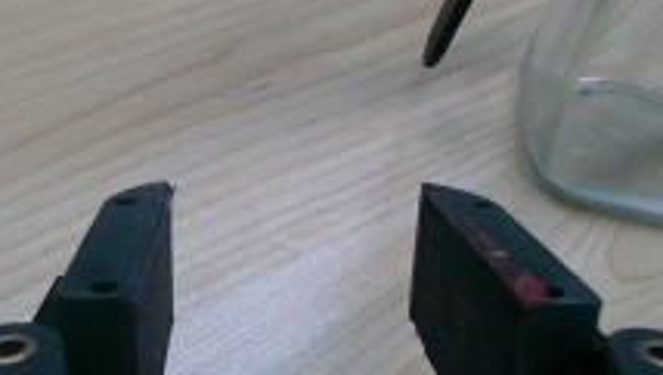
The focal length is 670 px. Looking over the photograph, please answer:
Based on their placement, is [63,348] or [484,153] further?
[484,153]

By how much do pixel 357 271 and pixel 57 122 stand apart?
9.6 cm

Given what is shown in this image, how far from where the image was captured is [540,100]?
0.645ft

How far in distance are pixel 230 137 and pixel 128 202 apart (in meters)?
0.102

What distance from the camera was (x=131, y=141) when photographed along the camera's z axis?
186 millimetres

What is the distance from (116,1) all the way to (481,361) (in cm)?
20.0

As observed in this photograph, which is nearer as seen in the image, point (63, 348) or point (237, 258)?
point (63, 348)

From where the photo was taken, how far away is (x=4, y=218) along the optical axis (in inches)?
6.27

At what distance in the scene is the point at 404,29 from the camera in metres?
0.251

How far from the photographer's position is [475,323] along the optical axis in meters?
0.086

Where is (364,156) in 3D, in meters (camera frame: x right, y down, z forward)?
(0.009, -0.009, 0.198)

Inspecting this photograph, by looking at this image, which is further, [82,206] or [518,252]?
[82,206]

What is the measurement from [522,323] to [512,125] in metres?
0.154

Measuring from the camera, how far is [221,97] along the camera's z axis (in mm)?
207

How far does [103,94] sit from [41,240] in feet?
0.194

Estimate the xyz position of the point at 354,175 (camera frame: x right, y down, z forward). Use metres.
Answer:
(0.006, -0.003, 0.192)

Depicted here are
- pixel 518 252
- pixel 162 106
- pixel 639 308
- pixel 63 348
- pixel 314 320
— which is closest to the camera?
pixel 63 348

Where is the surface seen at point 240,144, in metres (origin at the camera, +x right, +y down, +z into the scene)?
(-0.027, -0.012, 0.193)

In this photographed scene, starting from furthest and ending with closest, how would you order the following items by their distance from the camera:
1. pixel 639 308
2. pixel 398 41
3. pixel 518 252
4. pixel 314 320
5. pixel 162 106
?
1. pixel 398 41
2. pixel 162 106
3. pixel 639 308
4. pixel 314 320
5. pixel 518 252

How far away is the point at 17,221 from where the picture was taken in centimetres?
15.9

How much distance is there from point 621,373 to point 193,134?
0.145 meters

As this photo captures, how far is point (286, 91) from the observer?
0.700 ft

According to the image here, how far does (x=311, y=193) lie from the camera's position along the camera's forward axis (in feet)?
0.603
